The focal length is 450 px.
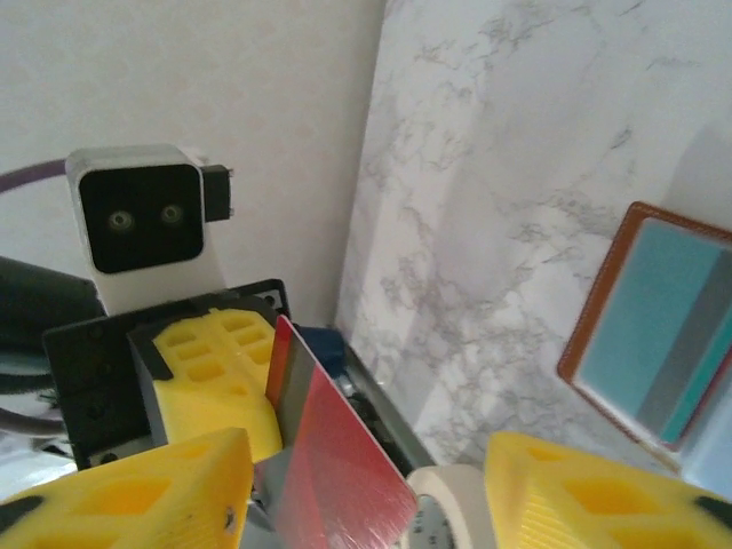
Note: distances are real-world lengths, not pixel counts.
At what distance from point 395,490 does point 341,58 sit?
0.712m

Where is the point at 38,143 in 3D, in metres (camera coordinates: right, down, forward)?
(-0.431, -0.177, 0.587)

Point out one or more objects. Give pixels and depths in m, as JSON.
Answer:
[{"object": "red credit card", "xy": [334, 462], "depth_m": 0.102}]

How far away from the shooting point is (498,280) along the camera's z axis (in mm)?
334

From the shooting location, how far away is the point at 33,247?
588mm

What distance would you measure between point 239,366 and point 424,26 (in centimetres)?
47.7

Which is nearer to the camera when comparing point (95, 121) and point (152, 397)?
point (152, 397)

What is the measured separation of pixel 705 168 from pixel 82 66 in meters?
0.690

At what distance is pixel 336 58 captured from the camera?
68.6cm

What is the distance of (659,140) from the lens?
22.1 centimetres

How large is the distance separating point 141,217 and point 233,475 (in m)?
0.117

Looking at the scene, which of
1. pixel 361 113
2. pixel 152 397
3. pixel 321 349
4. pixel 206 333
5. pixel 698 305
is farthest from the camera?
pixel 361 113

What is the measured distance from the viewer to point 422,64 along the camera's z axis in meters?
0.492

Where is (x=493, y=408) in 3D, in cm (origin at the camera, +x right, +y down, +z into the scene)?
(9.3, 9.5, 32.6)

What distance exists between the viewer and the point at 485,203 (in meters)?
0.359

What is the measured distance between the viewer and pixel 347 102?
70.5 cm

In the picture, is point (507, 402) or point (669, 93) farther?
point (507, 402)

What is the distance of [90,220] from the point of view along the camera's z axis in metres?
0.155
